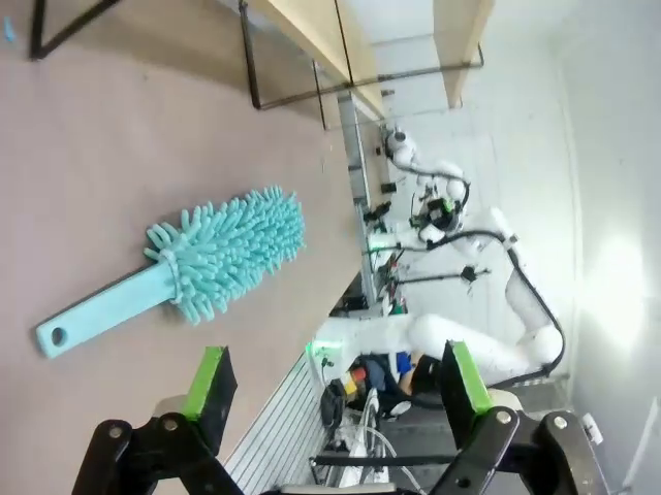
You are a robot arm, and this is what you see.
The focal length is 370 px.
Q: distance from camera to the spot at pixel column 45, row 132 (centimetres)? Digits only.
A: 21.2
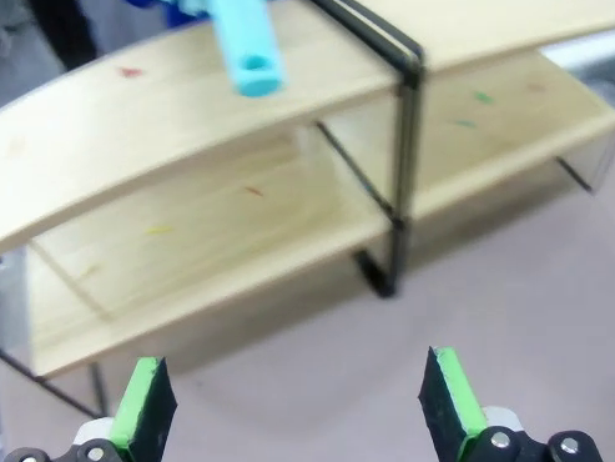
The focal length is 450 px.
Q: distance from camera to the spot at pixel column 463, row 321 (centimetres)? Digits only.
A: 55.4
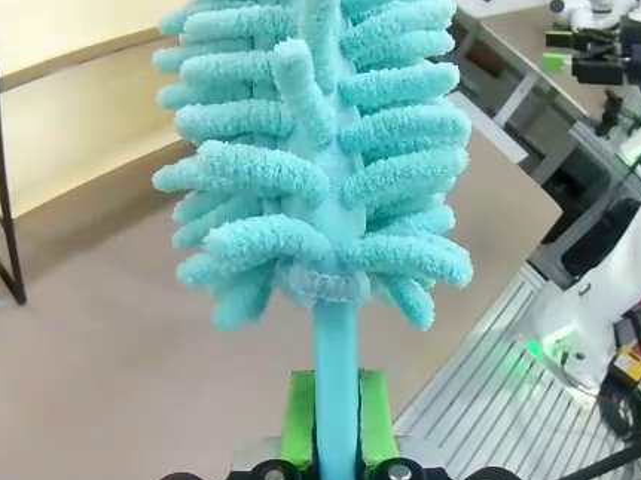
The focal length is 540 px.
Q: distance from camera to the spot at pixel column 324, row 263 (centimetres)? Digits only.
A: 11.3
